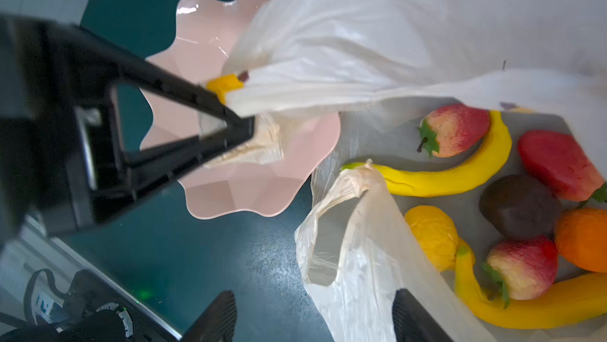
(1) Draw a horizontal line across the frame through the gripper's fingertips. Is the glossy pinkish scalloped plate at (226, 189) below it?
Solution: No.
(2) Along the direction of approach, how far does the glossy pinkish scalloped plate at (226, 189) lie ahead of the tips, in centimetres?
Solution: Roughly 20.0 centimetres.
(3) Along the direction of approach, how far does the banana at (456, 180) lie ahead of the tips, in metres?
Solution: The banana at (456, 180) is 0.180 metres ahead.
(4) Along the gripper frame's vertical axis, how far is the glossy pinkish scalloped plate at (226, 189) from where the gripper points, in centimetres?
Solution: Move the gripper 6.7 centimetres down.
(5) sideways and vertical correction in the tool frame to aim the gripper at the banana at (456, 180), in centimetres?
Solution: You'd move 16.6 centimetres right and 4.3 centimetres down.
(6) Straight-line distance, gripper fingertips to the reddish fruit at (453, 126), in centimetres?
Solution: Looks like 25.4 centimetres.
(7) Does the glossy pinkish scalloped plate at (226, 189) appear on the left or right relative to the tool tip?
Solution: My answer: left.
